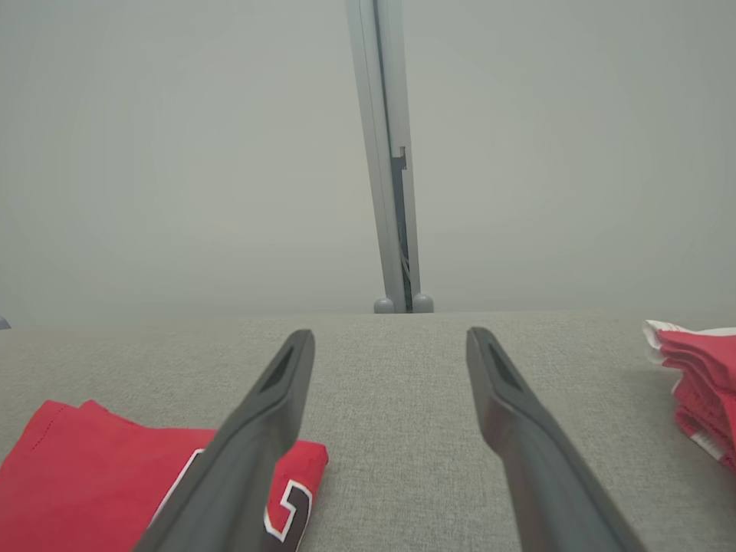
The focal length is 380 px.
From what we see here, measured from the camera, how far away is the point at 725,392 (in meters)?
0.181

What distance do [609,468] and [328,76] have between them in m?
0.608

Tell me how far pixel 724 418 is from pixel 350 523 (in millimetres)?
210

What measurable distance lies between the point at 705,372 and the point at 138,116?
0.831 m

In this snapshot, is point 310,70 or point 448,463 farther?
point 310,70

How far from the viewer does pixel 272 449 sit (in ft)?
0.245

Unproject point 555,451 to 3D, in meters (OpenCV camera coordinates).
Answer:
(0.034, 0.032, 0.065)

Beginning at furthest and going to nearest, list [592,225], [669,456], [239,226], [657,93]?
[239,226]
[592,225]
[657,93]
[669,456]

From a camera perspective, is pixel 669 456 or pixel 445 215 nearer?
pixel 669 456

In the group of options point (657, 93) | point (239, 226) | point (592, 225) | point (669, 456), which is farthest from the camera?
point (239, 226)

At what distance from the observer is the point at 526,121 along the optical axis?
1.871ft

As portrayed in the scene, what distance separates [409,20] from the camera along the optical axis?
55.4cm

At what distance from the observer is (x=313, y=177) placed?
667 millimetres

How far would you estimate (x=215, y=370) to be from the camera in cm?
34.7

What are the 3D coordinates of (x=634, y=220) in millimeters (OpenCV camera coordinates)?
(423, -89, 588)

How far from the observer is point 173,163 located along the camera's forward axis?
708 millimetres

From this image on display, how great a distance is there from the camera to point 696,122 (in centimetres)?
51.8

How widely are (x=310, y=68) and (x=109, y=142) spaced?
1.337 ft

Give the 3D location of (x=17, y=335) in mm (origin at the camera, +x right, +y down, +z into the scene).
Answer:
(-488, 82, 524)

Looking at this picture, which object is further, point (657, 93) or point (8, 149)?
point (8, 149)

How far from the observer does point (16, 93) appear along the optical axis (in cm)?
71.1

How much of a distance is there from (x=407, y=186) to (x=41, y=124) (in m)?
0.690

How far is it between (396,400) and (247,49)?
586mm
